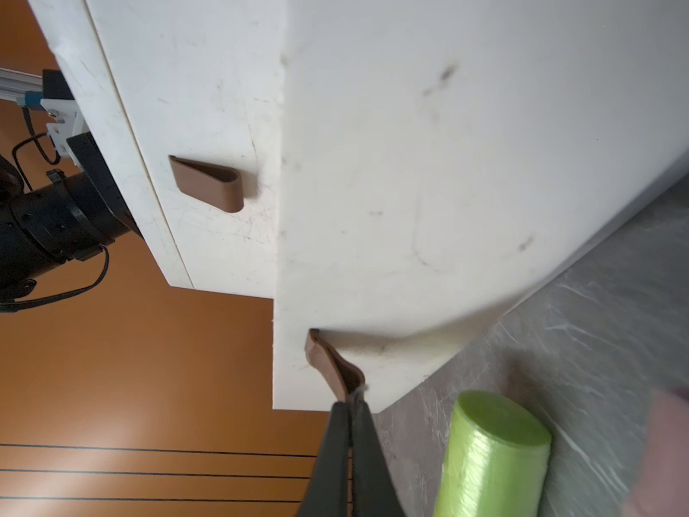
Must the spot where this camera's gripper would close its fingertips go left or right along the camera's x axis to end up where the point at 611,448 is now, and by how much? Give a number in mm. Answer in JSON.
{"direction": "right", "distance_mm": 115}

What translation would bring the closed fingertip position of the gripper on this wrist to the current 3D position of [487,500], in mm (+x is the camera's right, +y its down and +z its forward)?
(72, 69, 55)

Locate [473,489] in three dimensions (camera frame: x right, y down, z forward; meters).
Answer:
(0.069, 0.114, 0.155)

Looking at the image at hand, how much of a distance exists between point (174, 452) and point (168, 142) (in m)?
0.610

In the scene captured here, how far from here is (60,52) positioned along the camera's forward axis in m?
0.112

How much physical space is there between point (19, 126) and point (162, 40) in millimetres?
810

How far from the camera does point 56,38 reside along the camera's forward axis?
0.108 meters

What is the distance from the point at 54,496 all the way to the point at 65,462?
0.051 meters

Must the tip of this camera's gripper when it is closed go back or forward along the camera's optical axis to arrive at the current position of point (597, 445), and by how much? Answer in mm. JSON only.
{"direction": "forward", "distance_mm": 36}

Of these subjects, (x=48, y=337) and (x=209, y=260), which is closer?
(x=209, y=260)

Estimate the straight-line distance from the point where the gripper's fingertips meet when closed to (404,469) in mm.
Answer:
301

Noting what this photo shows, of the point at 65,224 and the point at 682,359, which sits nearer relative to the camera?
the point at 682,359

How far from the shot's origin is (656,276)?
0.117 m

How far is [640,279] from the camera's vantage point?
123 millimetres

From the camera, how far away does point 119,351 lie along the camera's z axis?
0.555 metres

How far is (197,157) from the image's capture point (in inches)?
5.68

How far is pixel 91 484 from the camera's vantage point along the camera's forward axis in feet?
1.716

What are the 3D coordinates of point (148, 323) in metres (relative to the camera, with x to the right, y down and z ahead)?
(-0.380, 0.116, 0.570)

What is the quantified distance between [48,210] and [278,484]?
0.567 m

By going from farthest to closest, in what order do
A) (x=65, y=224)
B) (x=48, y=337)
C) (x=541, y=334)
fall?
(x=48, y=337), (x=65, y=224), (x=541, y=334)

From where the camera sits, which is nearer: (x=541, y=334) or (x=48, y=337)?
(x=541, y=334)

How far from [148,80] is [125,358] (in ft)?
1.973

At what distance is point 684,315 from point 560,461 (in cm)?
8.9

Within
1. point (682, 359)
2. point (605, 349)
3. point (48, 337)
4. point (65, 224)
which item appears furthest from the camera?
point (48, 337)

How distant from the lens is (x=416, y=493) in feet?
0.984

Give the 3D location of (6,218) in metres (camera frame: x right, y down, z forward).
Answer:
(-0.259, -0.029, 0.225)

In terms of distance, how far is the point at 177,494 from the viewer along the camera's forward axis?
54.1 cm
